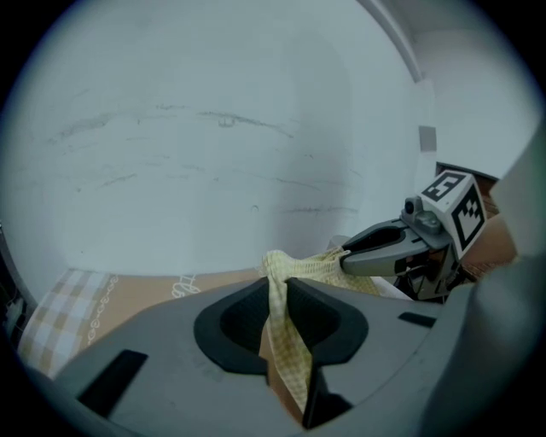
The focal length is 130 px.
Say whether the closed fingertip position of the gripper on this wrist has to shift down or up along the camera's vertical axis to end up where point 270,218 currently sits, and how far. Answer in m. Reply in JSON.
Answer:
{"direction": "up", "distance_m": 0.050}

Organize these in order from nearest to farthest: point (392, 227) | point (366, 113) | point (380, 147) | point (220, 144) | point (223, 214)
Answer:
point (392, 227)
point (220, 144)
point (223, 214)
point (366, 113)
point (380, 147)

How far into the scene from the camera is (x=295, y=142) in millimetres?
228

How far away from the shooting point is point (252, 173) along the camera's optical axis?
0.214m

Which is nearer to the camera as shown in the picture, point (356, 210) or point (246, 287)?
point (246, 287)

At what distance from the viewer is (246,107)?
0.171m

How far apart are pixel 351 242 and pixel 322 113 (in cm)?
27.1

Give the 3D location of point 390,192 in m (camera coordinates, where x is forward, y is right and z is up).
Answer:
(0.494, 0.554, 0.119)

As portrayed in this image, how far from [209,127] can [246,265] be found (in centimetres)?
26.9

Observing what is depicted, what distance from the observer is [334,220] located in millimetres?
351

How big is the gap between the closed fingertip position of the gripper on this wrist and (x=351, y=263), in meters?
0.088

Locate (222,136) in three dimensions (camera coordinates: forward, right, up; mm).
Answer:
(174, -83, 127)

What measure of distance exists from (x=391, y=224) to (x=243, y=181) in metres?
0.243

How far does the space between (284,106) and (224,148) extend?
0.448 feet

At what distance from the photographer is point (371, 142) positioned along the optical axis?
1.071ft

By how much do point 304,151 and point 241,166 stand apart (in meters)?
0.130

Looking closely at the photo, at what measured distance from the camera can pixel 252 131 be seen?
19.0 cm

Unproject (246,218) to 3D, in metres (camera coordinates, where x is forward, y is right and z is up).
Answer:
(0.237, -0.053, -0.003)

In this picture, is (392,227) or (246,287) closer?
(246,287)

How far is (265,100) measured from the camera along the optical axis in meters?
0.178

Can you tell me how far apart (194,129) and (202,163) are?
55 millimetres

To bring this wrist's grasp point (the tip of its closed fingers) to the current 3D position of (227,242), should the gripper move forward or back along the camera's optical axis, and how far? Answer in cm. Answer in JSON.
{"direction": "forward", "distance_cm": 12.5}

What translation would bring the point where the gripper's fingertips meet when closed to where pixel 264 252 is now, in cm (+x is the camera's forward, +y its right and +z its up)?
(16.8, -3.1, -2.4)

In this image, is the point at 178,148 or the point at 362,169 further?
the point at 362,169

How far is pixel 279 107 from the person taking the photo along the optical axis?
192 mm

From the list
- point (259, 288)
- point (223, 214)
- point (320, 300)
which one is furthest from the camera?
point (223, 214)

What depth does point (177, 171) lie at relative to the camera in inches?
6.38
